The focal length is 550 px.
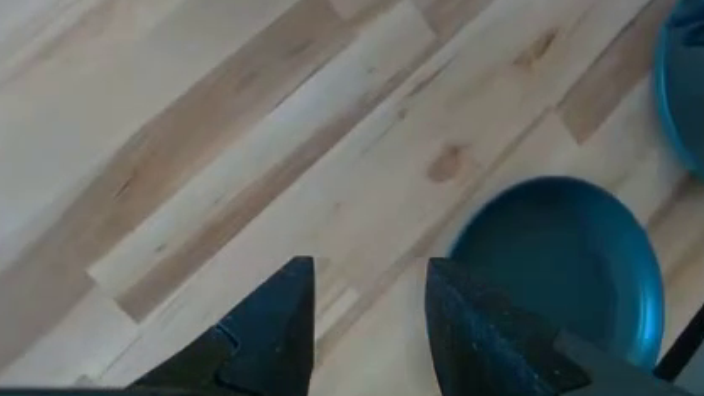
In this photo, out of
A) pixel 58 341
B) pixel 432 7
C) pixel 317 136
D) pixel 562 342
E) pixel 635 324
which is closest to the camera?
pixel 562 342

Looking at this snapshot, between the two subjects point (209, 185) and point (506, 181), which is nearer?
point (209, 185)

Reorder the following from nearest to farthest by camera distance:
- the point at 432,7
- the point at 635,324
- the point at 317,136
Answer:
the point at 317,136
the point at 432,7
the point at 635,324

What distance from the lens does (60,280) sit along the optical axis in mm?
309

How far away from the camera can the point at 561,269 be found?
0.424 meters

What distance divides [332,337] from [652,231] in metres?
0.287

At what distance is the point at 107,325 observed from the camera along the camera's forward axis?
0.318 m

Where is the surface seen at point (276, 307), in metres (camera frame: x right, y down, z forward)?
(-0.011, 0.016, 0.081)

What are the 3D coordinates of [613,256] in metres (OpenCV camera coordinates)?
(0.203, 0.045, 0.435)

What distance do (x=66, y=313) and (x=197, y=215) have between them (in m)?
0.093

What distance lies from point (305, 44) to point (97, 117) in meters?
0.140

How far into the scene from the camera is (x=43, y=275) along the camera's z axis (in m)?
0.306

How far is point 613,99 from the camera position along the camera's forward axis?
452 mm

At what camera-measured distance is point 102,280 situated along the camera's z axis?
0.317m

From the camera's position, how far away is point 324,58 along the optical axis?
1.204 feet

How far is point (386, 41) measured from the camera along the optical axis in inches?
15.09

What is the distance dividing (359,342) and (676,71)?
34.9 cm

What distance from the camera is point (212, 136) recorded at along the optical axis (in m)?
0.340

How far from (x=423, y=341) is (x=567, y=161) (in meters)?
0.181

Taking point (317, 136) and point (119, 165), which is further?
point (317, 136)

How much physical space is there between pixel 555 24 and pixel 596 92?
0.064 m

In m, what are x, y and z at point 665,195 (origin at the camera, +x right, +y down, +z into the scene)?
(0.263, -0.002, 0.470)
